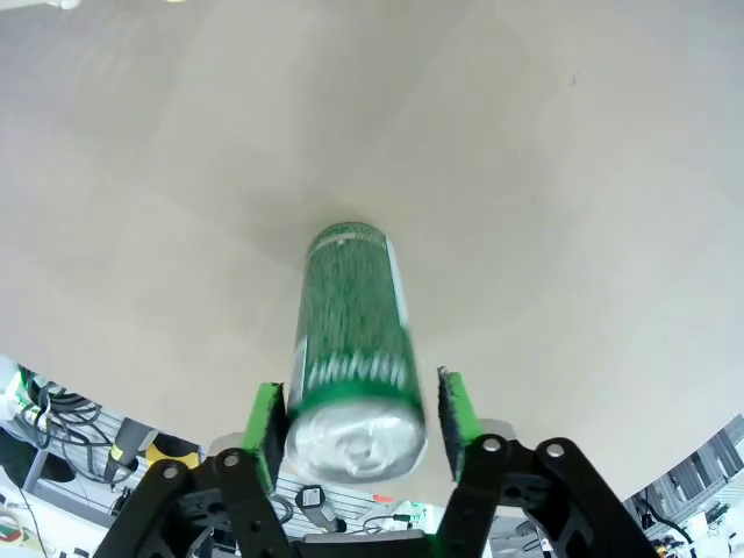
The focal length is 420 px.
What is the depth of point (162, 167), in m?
0.20
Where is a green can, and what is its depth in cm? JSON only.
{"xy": [357, 427], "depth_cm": 13.1}
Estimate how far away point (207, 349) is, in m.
0.29
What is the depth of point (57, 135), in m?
0.18
